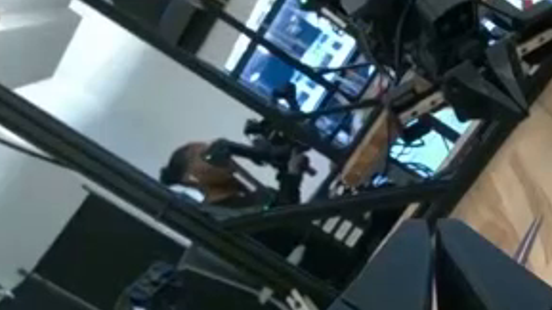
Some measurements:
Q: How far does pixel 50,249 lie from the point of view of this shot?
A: 324.0 cm.
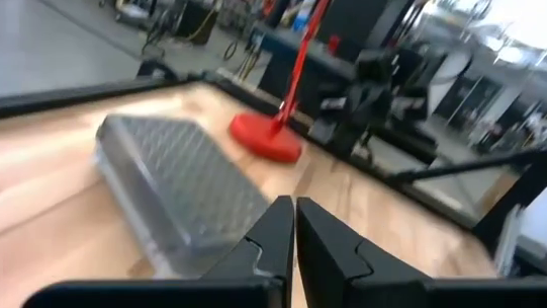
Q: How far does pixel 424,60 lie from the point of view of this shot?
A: 57.2 cm.
